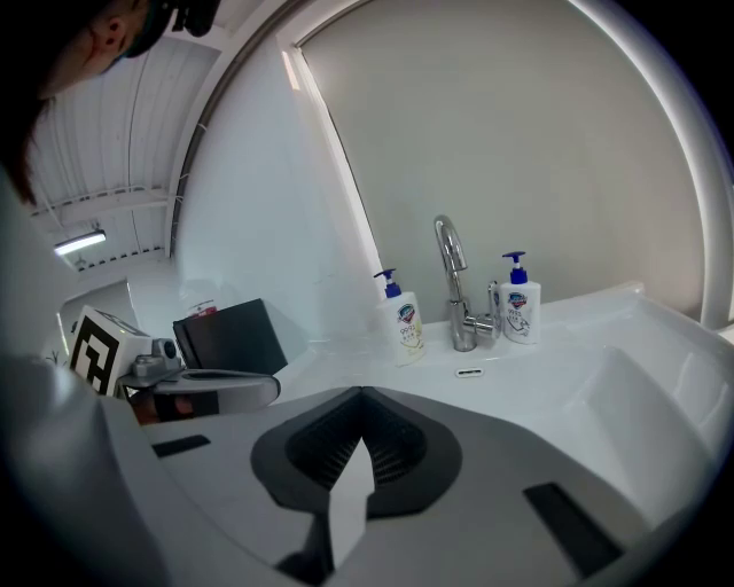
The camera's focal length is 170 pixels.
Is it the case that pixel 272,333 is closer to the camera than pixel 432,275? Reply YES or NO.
NO

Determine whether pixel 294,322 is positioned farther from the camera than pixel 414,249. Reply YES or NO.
YES

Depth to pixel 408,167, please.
Around 18.4 inches.

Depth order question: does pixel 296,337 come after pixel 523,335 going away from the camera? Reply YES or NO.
YES

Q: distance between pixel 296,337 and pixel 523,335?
My estimate is 28.0 inches.

